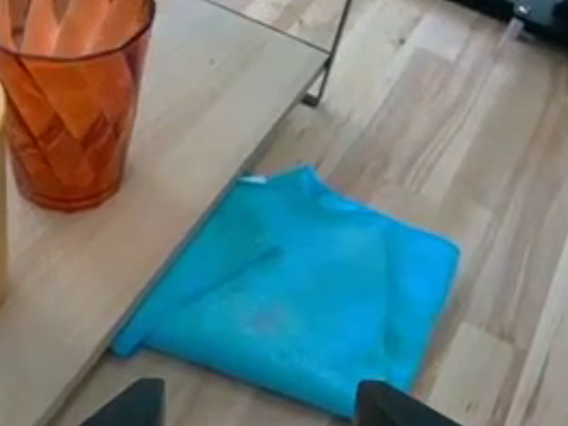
Operator: Quick check: width of the blue cloth? Roughly is fine. Spell it out.
Robot: fifteen centimetres
Operator: What's the range from the camera to the blue cloth? Roughly is fine. Spell it out.
Robot: forty-one centimetres
